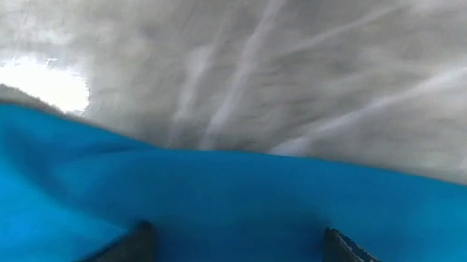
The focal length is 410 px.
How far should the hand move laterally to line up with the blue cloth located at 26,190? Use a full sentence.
To be in line with the blue cloth located at 26,190, the fingertips should slide 7.0cm to the left.
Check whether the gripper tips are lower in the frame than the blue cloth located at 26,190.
Yes.
